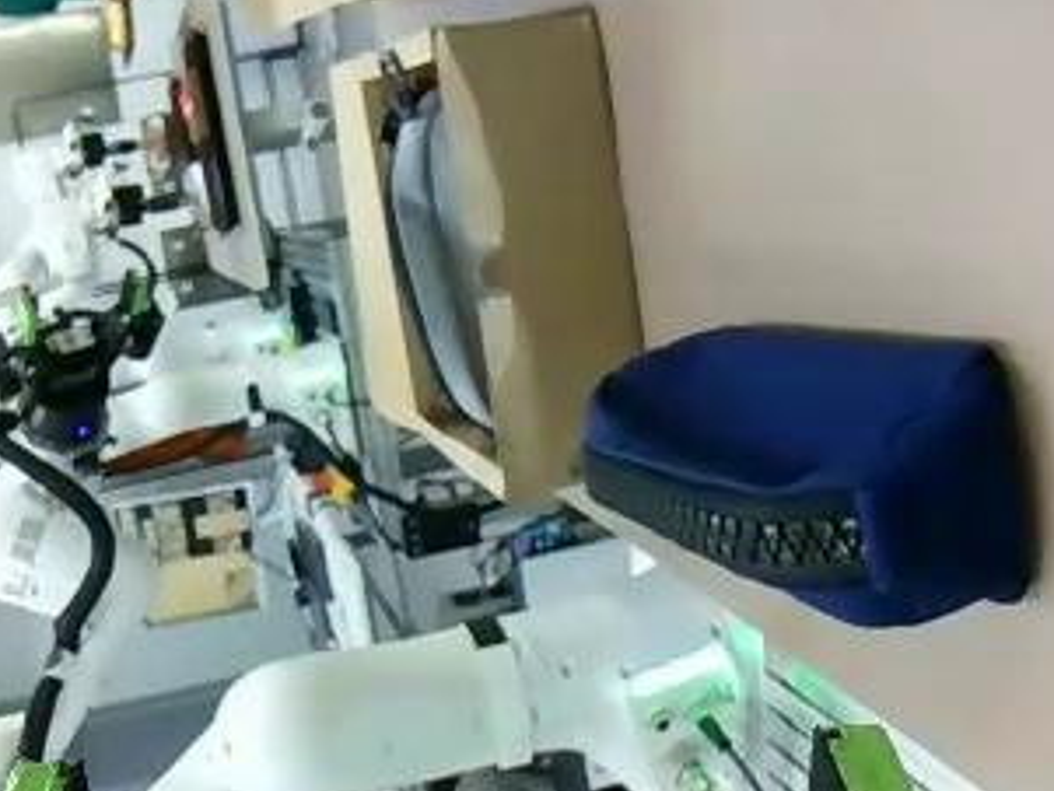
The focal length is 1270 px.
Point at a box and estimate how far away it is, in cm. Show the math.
Location: (523, 85)
Edges: (461, 29), (519, 498)
Span in the image = √((519 - 461)² + (498 - 29)²) = 473 px
Real span ≈ 23.8 cm
Distance = focal length · real span / span in the image = 1270 · 23.8 / 473 = 63.9 cm
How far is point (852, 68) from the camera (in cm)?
40.3
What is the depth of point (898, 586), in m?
0.341
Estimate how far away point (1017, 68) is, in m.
0.320
